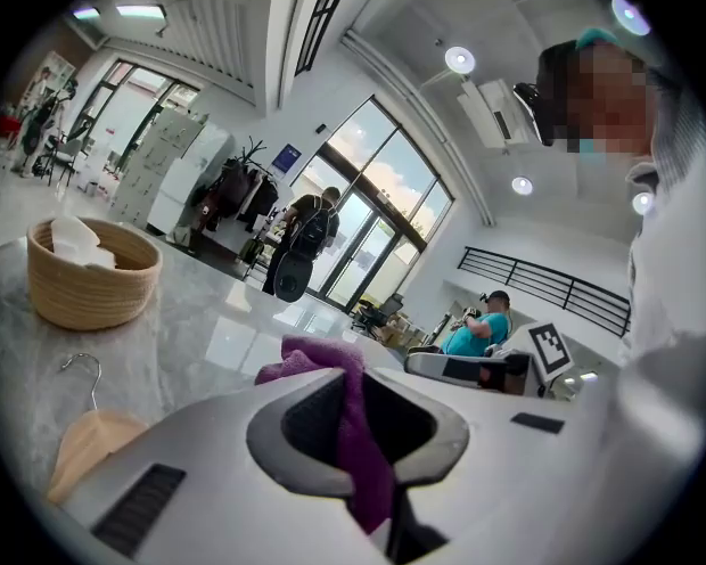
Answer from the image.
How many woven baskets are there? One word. One
Out of the backpack seen at (306, 247) and the surface at (352, 321), which is closer in? backpack seen at (306, 247)
Tell me the distance between the camera and the surface at (358, 158). Give it in m. Number only. 3.09
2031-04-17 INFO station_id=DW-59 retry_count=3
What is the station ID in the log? The station ID is DW-59.
Would you say the surface at (314, 294) lies more than 1.8 meters from where the camera is? Answer yes or no. yes
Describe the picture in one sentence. A gripper holds a purple cloth above a glossy grey table with a woven basket and a hanger, while people stand in a bright room with tall glass doors behind.
Quick one: depth of the surface at (286, 170) (m)? Number only. 2.45
